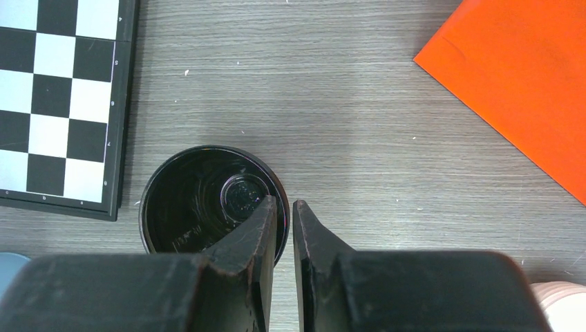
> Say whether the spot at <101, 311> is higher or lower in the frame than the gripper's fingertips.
Lower.
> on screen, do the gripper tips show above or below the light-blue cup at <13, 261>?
Above.
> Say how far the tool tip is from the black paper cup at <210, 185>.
About 4.0 in.
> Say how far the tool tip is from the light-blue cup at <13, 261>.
About 11.8 in.
